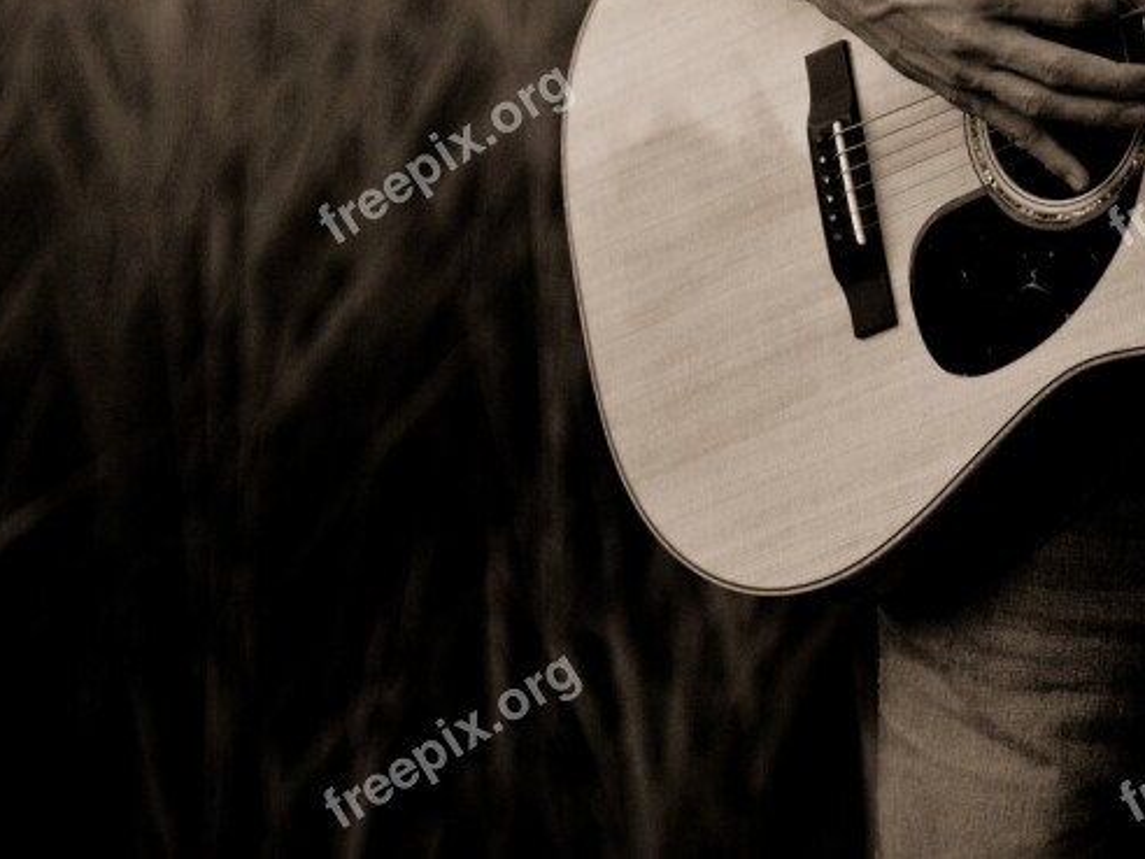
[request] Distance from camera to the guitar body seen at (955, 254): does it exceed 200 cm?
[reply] no
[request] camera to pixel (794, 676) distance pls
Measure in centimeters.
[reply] About 149.3 cm.
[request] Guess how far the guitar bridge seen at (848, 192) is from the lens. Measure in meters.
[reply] It's 1.184 m away.
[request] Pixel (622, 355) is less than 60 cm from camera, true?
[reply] no
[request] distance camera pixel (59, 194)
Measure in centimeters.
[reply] Approximately 140.1 cm.
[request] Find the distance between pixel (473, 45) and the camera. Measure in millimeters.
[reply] Roughly 1537 mm from the viewpoint.
